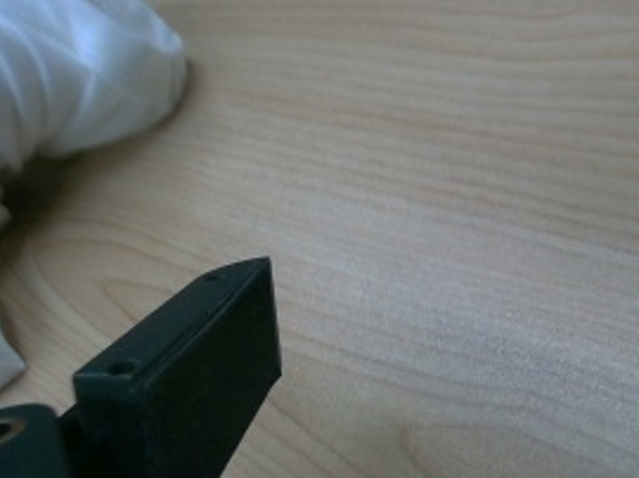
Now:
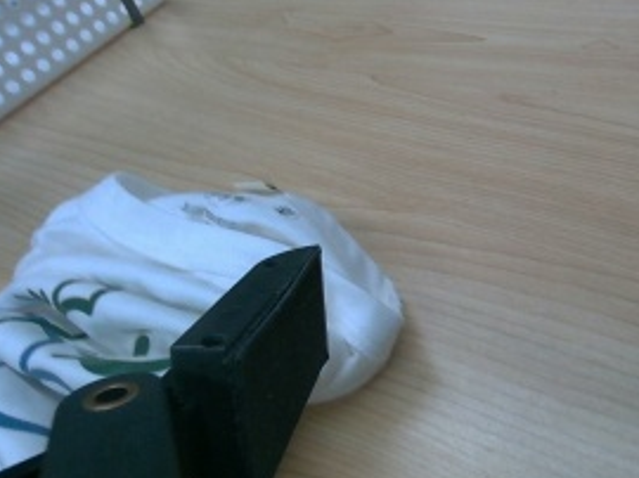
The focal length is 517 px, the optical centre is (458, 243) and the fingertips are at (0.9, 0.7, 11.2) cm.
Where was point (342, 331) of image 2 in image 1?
[76, 53]
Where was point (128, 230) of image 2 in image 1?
out of view
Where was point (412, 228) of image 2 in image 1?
[231, 1]
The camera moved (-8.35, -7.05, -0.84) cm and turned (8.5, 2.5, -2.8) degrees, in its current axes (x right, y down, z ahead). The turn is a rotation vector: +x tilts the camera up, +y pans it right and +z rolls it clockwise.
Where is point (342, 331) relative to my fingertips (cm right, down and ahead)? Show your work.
In image 1: (76, 53)
Lens distortion: small
Corrected for the turn = (76, 53) rotated by (-8.5, -2.5, 2.8) degrees = (66, 113)
Shift in x = 66 - 342 = -276 px
Pixels from centre = 66 - 458 = -392 px
Depth = (focal length · move right - pixels from centre · move ahead) / shift = (517 · (-8.35) - (-392) · (-0.84)) / (-276) = (-4316.95 - 329.28) / (-276) = -4646.23 / (-276) = 16.8 cm
Right of the camera = (x - centre x) · depth / focal length = (342 - 458) · 16.8 / 517 = -3.8 cm
Down from the camera = (y - centre y) · depth / focal length = (331 - 243) · 16.8 / 517 = 2.9 cm
From the fingertips = (right, down, depth) - fingertips = (-3.8, 2.9, 16.8) - (0.9, 0.7, 11.2) = (-4.7, 2.2, 5.6) cm
Is that point where the fingertips would close? no
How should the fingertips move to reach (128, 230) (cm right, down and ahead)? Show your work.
In image 1: out of view, so can't triangulate
Depth ≈ 18.1 cm
Right of the camera ≈ -11.7 cm
Down from the camera ≈ -0.4 cm
From the fingertips = (right, down, depth) - fingertips = (-11.7, -0.4, 18.1) - (0.9, 0.7, 11.2) = (-12.6, -1.1, 6.9) cm
Is that point where the fingertips would close? no
